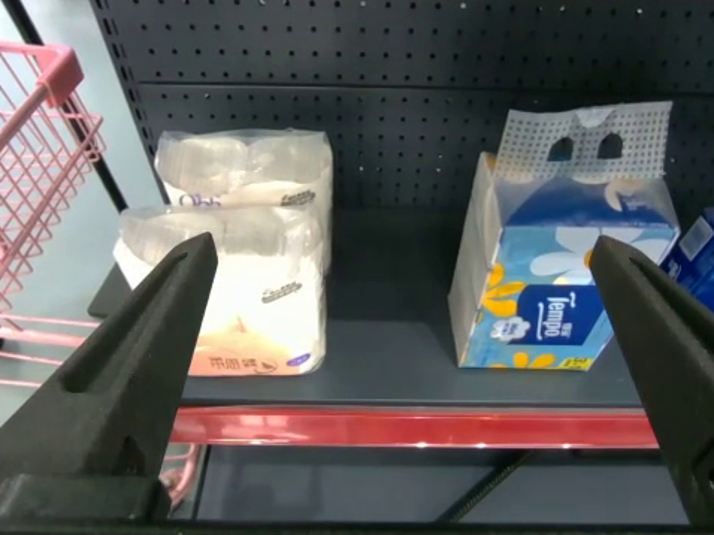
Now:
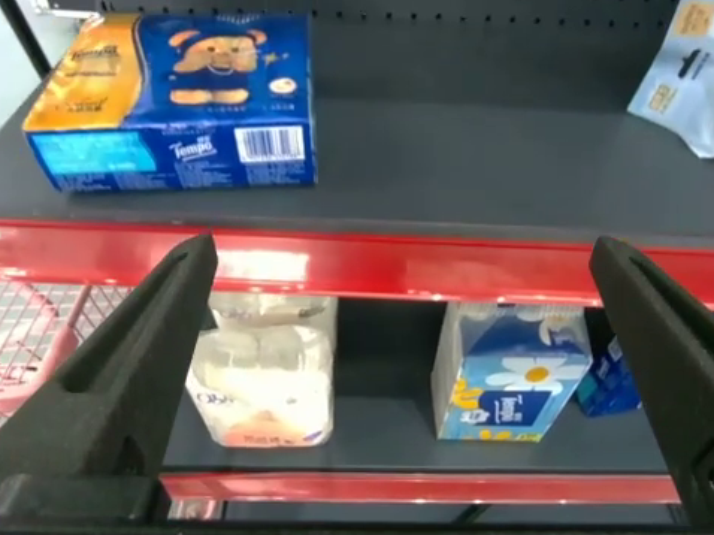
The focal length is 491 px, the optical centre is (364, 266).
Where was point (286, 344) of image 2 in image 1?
[262, 226]
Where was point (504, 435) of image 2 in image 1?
[544, 361]
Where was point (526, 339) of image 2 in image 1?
[588, 204]
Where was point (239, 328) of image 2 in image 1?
[200, 209]
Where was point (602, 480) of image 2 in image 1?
hidden
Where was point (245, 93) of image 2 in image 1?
out of view
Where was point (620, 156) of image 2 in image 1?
out of view
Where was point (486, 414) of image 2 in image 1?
[525, 326]
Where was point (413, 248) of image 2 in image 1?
out of view
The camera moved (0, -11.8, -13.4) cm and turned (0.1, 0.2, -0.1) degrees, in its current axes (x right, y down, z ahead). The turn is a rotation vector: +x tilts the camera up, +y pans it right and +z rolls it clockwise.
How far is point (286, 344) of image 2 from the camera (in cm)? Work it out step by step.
Match in image 1: (262, 226)
Lens distortion: small
With the camera's turn undone = (262, 226) rotated by (-0.1, -0.2, 0.1) degrees = (260, 227)
Disparity in y = 227 - 344 = -117 px
Pixels from centre = 227 - 266 = -39 px
Depth = (focal length * move down - pixels from centre * move ahead) / disparity = (491 * (-11.8) - (-39) * (-13.4)) / (-117) = (-5793.8 - 522.6) / (-117) = -6316.4 / (-117) = 54.0 cm
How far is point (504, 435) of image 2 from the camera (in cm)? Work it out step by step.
Match in image 1: (544, 361)
Lens distortion: small
With the camera's turn undone = (544, 361) rotated by (-0.1, -0.2, 0.1) degrees = (542, 362)
Disparity in y = 362 - 435 = -73 px
Pixels from centre = 362 - 266 = 96 px
Depth = (focal length * move down - pixels from centre * move ahead) / disparity = (491 * (-11.8) - 96 * (-13.4)) / (-73) = (-5793.8 - (-1286.4)) / (-73) = -4507.4 / (-73) = 61.7 cm
